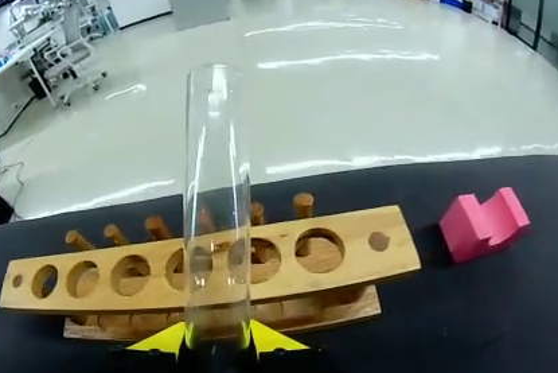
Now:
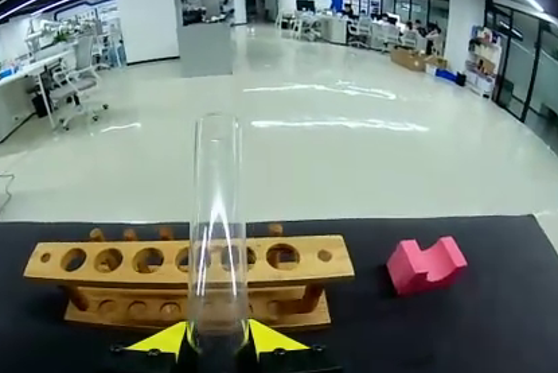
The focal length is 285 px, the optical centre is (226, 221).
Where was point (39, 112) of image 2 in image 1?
[38, 94]
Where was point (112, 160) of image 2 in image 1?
[119, 126]
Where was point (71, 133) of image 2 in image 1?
[74, 108]
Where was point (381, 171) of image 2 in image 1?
[399, 103]
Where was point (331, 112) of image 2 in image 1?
[339, 46]
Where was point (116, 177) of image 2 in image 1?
[125, 142]
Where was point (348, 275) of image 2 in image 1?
[414, 269]
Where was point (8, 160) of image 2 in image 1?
[15, 150]
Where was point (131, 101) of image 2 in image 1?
[129, 64]
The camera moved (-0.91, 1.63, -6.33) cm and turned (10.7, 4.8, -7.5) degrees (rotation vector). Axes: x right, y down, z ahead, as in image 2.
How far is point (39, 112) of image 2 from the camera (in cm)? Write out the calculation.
Same point in image 1: (38, 94)
Lens distortion: too large to triangulate
Depth by eye ~ 292.3 cm
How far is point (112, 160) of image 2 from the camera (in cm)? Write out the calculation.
Same point in image 1: (119, 126)
Lens distortion: too large to triangulate
Depth by eye ~ 196.7 cm
